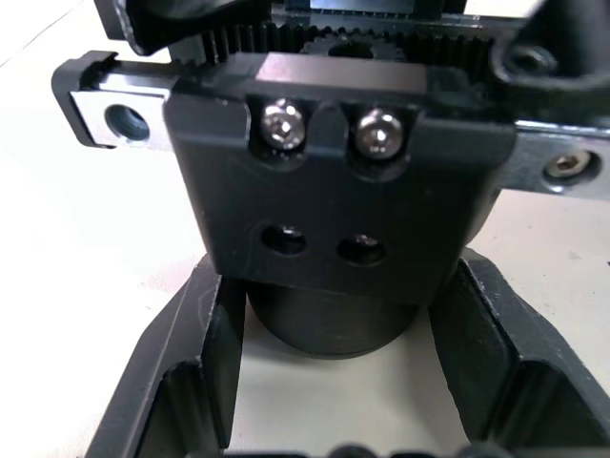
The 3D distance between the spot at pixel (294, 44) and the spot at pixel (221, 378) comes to 0.06 m.
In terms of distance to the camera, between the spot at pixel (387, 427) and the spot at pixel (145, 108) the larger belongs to the spot at pixel (387, 427).
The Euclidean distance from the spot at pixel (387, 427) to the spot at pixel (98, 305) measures 0.08 m.
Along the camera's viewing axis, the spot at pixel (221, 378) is 0.07 m out.
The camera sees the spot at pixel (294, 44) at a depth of 0.06 m.
